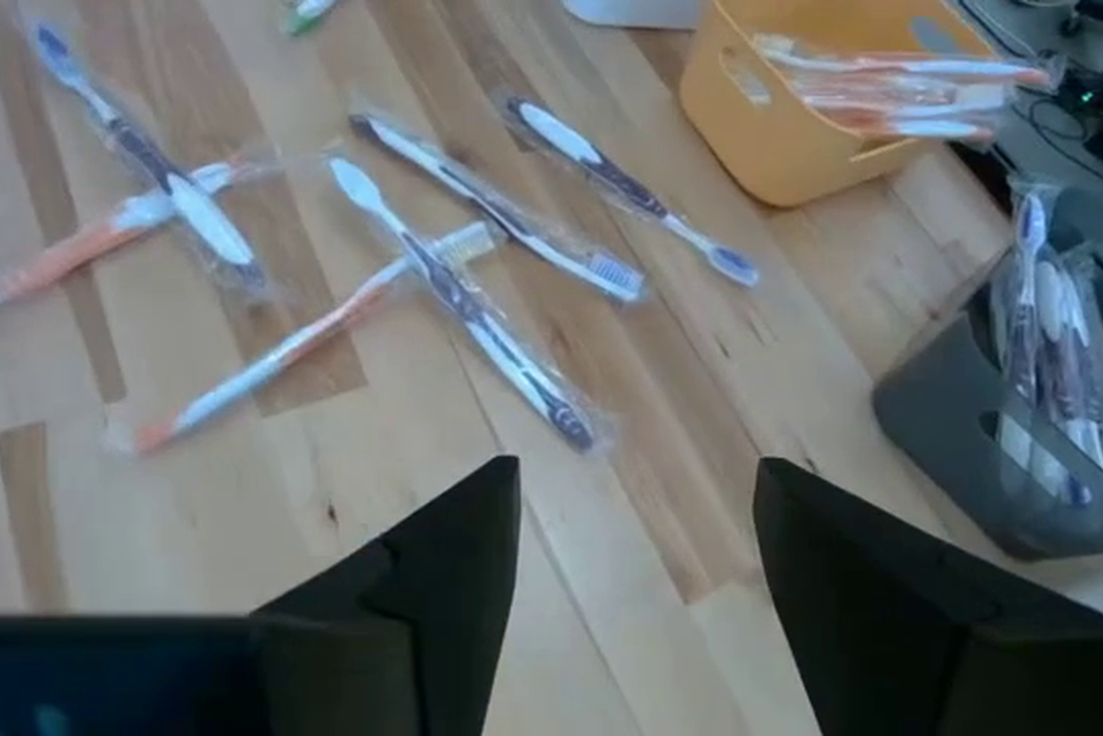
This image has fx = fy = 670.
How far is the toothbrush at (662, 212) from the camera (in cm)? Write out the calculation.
True size ≈ 18.8 cm
Edges: (507, 98), (757, 282)
Apparent size = √((757 − 507)² + (282 − 98)²) = 310 px
Depth = focal length × true size / apparent size = 670 × 18.8 / 310 = 40.6 cm
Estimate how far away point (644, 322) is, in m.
0.35
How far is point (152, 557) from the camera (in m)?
0.24
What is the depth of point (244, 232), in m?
0.31
